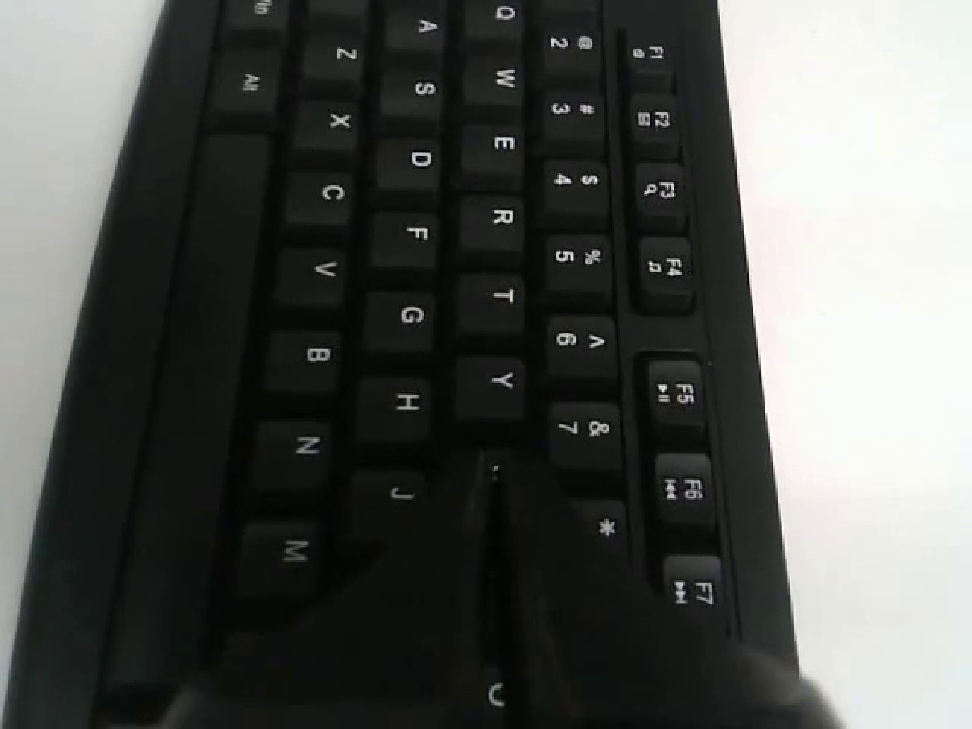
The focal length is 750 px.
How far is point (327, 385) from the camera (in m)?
0.150
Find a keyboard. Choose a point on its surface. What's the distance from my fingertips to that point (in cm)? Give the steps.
Where the fingertips would meet: at (494, 544), depth ≈ 12.0 cm
Keyboard: at (413, 231), depth ≈ 16.3 cm
Ahead = object depth - fingertip depth = 16.3 - 12.0 = 4.3 cm
Right of the fingertips ≈ -1.7 cm
Down from the fingertips ≈ -5.6 cm
Distance = sqrt(ahead^2 + right^2 + down^2) = sqrt(4.3^2 + (-1.7)^2 + (-5.6)^2) = 7.3 cm
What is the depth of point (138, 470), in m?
0.145
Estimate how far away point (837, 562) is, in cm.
16.5
